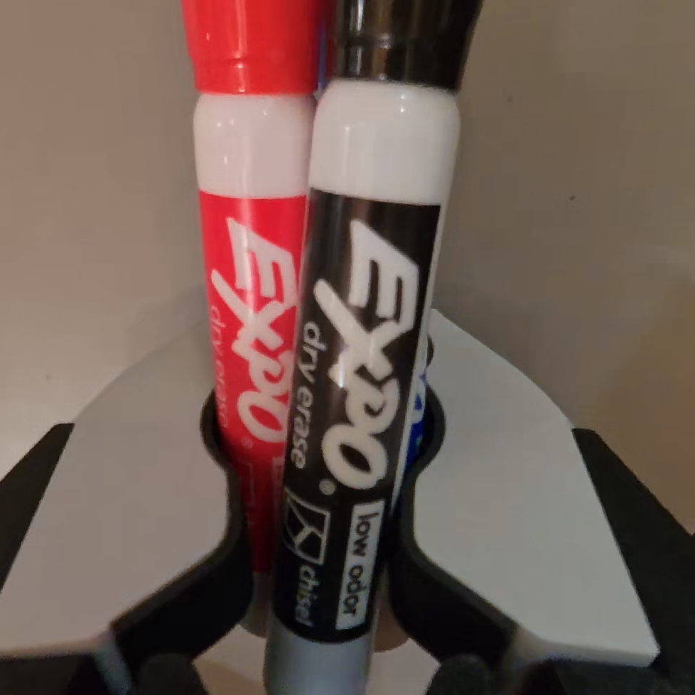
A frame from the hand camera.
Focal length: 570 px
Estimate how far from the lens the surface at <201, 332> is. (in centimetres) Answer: About 11.9 centimetres.
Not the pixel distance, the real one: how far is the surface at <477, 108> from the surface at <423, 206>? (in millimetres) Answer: About 86 millimetres.
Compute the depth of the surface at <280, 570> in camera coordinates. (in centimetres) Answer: About 8.8 centimetres.
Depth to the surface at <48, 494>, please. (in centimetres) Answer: About 7.9 centimetres.
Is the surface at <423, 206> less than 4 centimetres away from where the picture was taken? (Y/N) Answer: N.
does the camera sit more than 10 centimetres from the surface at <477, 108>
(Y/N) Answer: Y.
